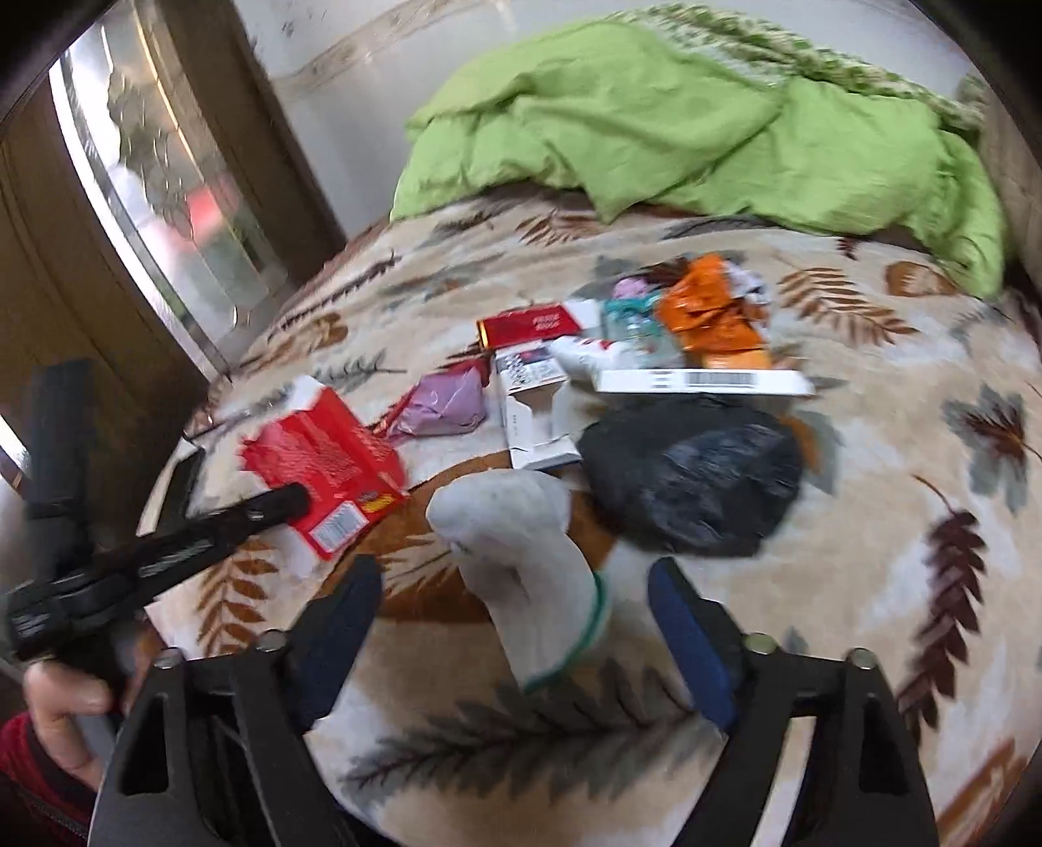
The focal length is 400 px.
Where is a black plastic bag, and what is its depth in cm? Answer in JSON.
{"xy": [689, 475], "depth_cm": 16.1}
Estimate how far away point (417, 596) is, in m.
0.20
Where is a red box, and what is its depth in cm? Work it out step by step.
Location: (527, 325)
Opposite edges: (478, 334), (600, 313)
Span in pixels = sqrt((600 - 478)^2 + (334 - 313)^2) = 124 px
True span ≈ 9.0 cm
Distance = focal length * true span / span in pixels = 400 * 9.0 / 124 = 29.0 cm
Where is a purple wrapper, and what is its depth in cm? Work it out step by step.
Location: (443, 406)
Opposite edges: (433, 372), (441, 436)
Span in pixels = sqrt((441 - 433)^2 + (436 - 372)^2) = 64 px
True span ≈ 4.1 cm
Distance = focal length * true span / span in pixels = 400 * 4.1 / 64 = 25.6 cm
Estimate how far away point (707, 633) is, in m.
0.08
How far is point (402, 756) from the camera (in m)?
0.15
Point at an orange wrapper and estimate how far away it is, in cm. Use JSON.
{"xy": [709, 313], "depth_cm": 21.0}
